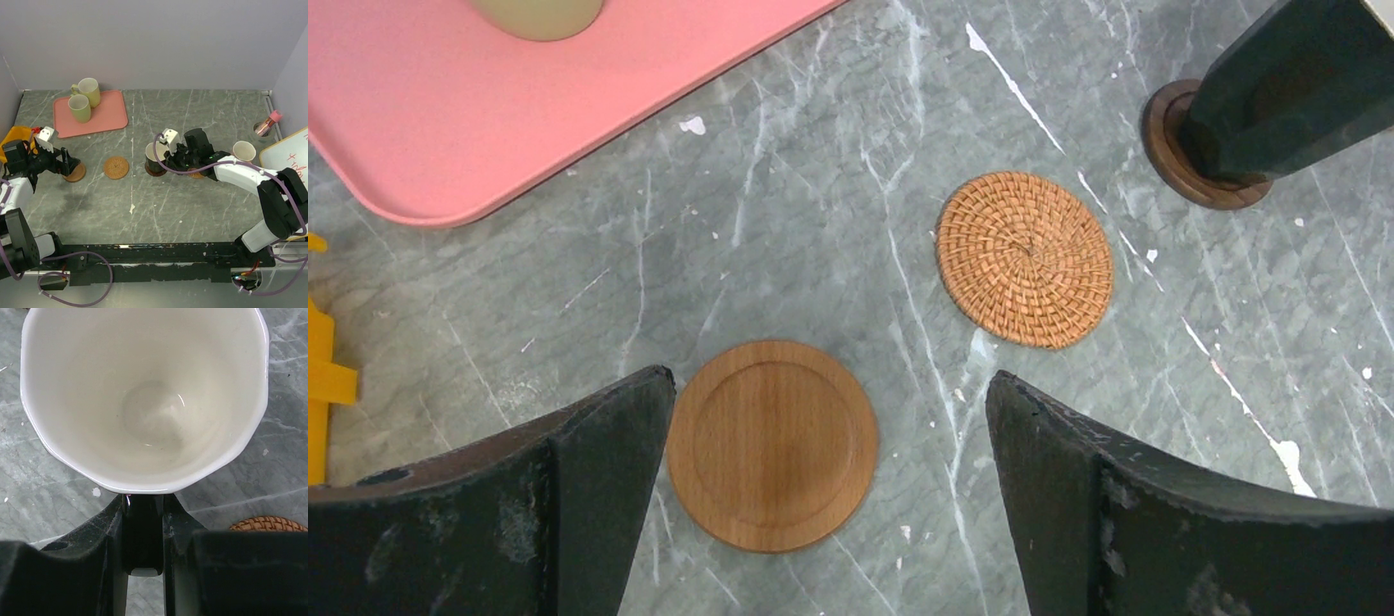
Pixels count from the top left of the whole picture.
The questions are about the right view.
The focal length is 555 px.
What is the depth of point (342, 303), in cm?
23.0
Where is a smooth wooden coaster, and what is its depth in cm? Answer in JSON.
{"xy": [771, 444], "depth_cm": 23.8}
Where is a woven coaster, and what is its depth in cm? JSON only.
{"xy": [1026, 258], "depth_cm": 28.8}
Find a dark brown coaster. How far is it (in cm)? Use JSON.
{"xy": [1191, 160], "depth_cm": 32.5}
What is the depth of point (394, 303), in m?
0.233
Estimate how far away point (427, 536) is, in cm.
6.4
